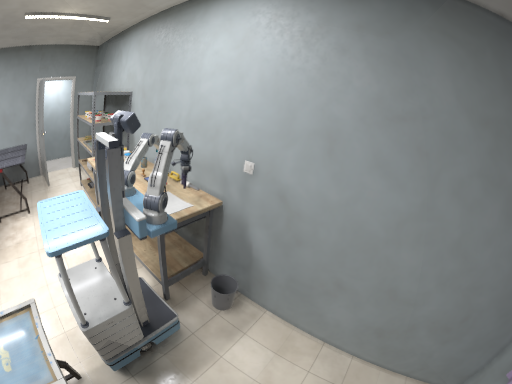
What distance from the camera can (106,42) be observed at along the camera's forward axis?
2818mm

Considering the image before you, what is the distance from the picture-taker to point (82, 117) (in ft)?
8.208

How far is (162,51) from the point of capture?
6.206ft

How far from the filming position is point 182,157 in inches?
51.86

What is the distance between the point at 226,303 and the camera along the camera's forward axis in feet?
5.618

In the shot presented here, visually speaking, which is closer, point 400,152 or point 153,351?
point 400,152

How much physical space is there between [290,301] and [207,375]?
35.88 inches

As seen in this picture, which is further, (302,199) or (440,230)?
(302,199)

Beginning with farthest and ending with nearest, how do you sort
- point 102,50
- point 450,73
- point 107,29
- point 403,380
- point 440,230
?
1. point 102,50
2. point 107,29
3. point 403,380
4. point 440,230
5. point 450,73

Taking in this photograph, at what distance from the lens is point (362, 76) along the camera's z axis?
1.008 m

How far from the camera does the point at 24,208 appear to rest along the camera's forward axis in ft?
6.752

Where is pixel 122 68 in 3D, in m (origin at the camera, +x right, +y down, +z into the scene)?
(-2.011, -1.860, 2.491)

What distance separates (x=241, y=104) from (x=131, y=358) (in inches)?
79.32

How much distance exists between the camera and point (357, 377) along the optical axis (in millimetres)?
1205

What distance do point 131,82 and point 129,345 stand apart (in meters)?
2.970

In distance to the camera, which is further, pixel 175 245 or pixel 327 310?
pixel 175 245

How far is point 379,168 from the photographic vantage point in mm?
1088

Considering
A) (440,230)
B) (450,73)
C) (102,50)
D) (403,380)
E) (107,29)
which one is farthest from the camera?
(102,50)

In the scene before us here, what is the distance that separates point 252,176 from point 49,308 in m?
2.199

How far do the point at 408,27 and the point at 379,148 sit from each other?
76.1 centimetres

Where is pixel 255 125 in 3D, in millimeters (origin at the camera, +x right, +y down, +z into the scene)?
(-4, -466, 1482)

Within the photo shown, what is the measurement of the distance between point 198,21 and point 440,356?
11.793 ft

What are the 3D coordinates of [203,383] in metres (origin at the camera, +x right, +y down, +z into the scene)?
(-0.368, 1.344, 1.085)
